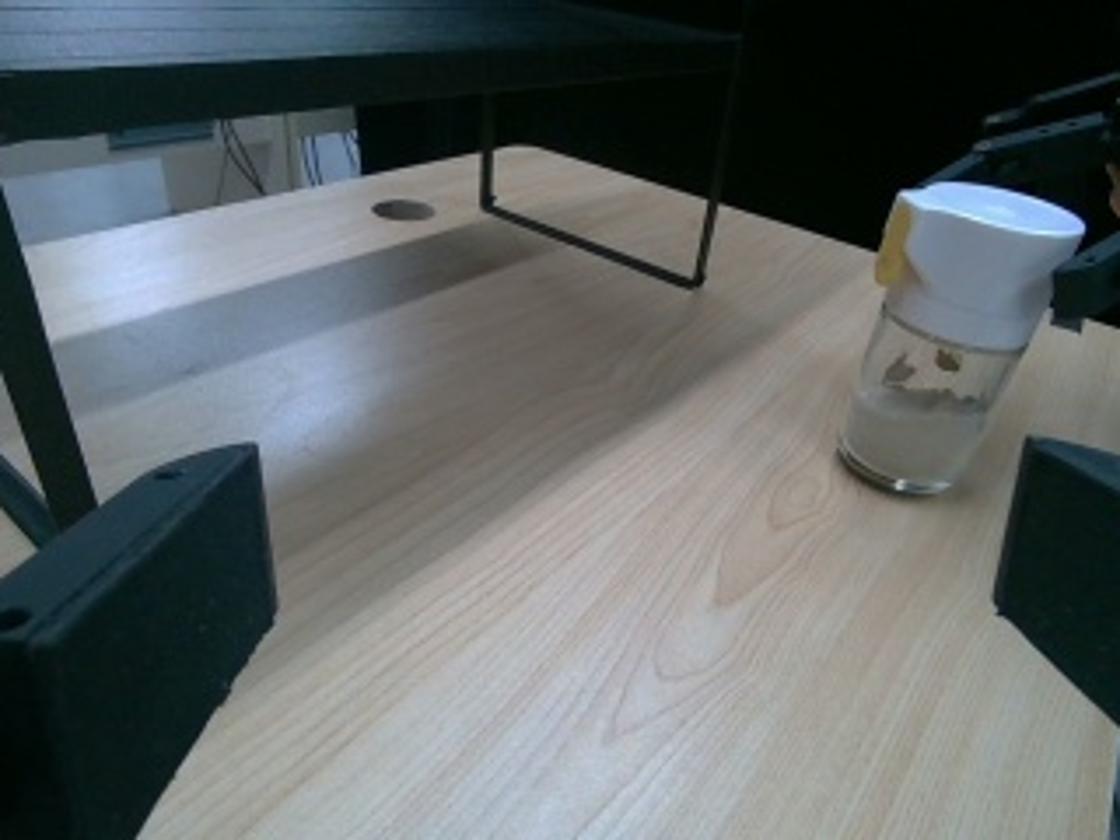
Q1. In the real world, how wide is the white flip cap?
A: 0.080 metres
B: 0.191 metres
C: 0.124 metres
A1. A

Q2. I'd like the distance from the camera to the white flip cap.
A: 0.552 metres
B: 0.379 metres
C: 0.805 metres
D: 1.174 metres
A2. B

